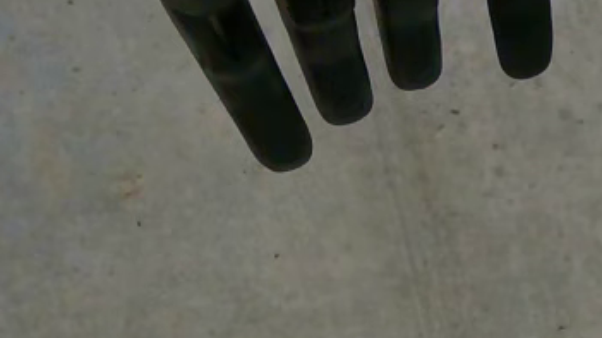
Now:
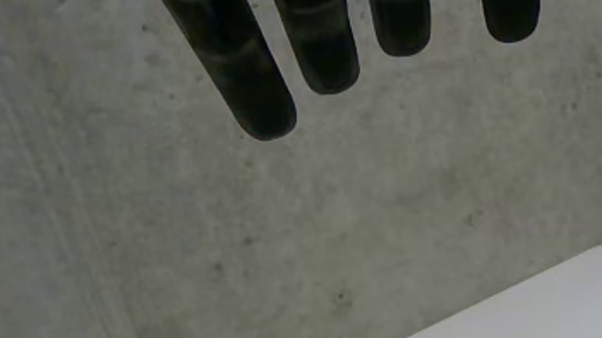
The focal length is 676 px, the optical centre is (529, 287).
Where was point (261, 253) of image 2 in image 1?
out of view
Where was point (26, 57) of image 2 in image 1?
[411, 174]
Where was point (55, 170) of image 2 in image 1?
[422, 263]
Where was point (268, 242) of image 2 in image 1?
[577, 330]
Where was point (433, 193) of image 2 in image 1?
out of view
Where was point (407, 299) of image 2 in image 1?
out of view
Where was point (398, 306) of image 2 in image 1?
out of view
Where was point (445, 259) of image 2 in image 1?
out of view
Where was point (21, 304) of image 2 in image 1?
out of view
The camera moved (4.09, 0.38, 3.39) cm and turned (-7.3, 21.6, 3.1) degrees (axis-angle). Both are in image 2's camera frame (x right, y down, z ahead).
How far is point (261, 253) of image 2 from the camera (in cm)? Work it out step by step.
In image 1: out of view, so can't triangulate
Depth ≈ 69.6 cm
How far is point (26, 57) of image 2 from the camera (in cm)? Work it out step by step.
In image 1: (411, 174)
Lens distortion: too large to triangulate
Depth ≈ 55.6 cm
